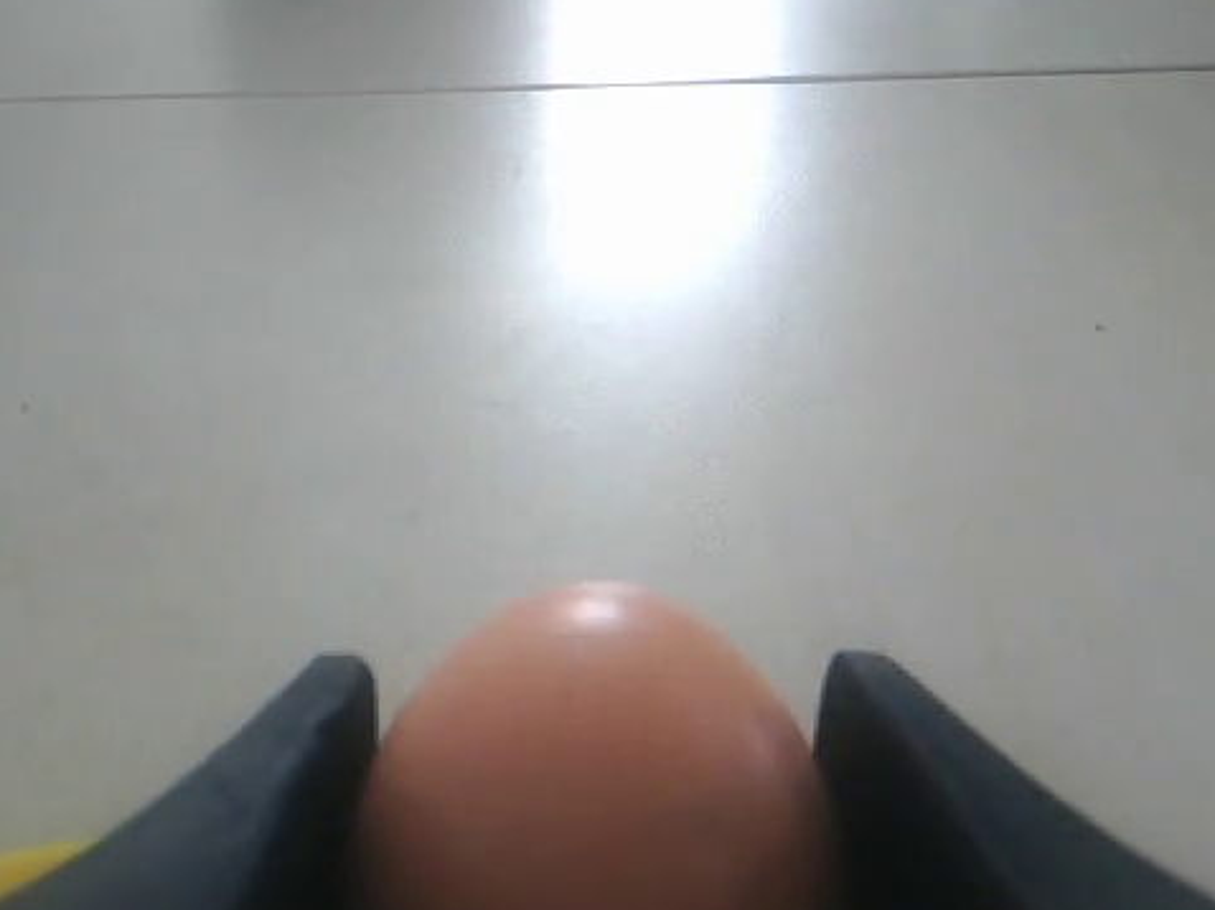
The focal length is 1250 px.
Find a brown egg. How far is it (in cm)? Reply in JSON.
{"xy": [593, 898], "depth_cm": 8.9}
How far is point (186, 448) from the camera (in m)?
0.292
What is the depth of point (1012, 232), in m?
0.372
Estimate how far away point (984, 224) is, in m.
0.375
